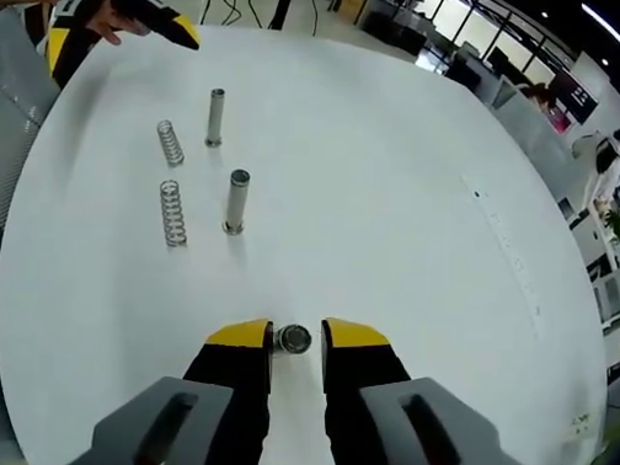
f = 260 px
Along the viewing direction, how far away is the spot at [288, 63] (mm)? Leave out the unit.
375

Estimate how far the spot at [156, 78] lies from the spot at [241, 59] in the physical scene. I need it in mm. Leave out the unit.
145

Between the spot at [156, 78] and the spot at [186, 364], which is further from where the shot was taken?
spot at [156, 78]

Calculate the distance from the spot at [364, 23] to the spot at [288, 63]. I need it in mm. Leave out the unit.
4825

